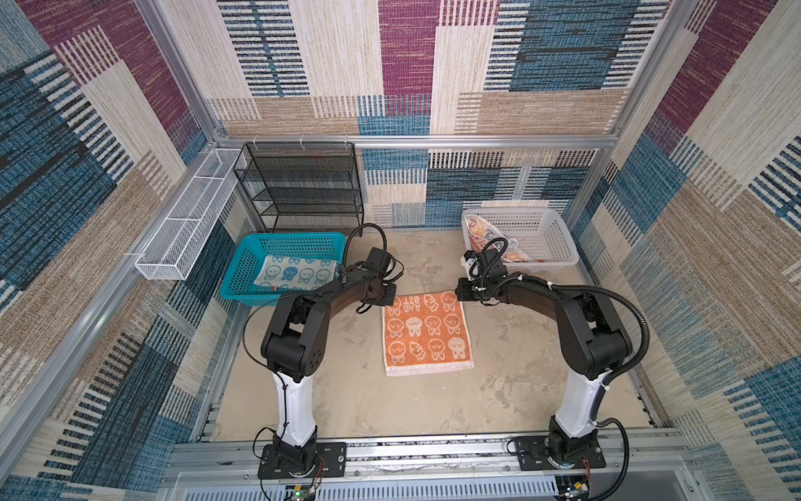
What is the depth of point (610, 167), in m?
1.01
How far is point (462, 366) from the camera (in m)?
0.88
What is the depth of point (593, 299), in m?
0.57
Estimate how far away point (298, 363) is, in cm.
51.9
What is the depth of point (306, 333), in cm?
52.8
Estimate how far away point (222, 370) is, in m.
0.94
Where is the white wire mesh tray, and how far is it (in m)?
(202, 201), 0.830 m
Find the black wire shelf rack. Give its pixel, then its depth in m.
(293, 187), 1.115 m
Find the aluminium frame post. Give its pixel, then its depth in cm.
(574, 217), 120.3 cm
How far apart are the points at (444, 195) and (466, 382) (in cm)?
64.1
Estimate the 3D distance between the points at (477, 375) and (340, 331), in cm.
42.2
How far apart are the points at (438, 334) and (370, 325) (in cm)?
20.9
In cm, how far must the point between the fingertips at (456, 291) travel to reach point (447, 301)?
4.2
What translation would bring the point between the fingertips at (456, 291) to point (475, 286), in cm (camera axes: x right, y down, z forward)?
3.1, -2.7, -13.1
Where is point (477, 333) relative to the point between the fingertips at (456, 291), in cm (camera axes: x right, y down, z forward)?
5.5, 11.9, -5.5
